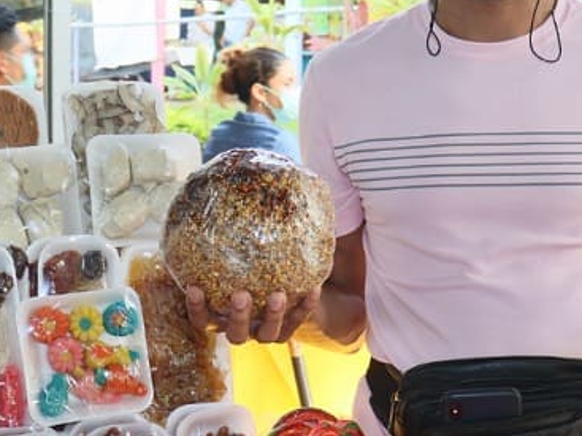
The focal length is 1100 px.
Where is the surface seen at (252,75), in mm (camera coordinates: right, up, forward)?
(-158, 589, 4513)

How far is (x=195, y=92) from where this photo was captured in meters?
11.1

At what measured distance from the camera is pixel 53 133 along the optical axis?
17.0ft

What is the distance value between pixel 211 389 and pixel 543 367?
3.81 ft

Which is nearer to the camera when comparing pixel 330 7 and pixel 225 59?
pixel 225 59

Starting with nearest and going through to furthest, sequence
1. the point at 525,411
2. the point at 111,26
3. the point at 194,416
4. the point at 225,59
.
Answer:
the point at 525,411 → the point at 194,416 → the point at 225,59 → the point at 111,26

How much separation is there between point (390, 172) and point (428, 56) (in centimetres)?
15

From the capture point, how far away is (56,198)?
2388 millimetres

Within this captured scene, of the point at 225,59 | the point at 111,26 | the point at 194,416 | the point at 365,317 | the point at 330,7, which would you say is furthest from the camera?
the point at 111,26

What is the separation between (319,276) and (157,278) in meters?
1.08

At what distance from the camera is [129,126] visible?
8.08 feet

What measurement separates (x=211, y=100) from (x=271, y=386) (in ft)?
26.4

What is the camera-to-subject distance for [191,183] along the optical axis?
48.8 inches

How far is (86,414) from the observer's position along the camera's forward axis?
6.77ft

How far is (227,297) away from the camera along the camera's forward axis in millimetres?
1181

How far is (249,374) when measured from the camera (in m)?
2.72

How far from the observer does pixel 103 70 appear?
11.5 metres

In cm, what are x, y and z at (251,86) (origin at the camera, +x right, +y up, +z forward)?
(-17, 55, 454)

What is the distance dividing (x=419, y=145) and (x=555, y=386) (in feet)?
1.01

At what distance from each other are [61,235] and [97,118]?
29 cm

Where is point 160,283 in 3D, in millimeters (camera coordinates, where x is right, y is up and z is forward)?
(-268, -134, 2255)

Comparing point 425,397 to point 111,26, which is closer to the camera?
point 425,397
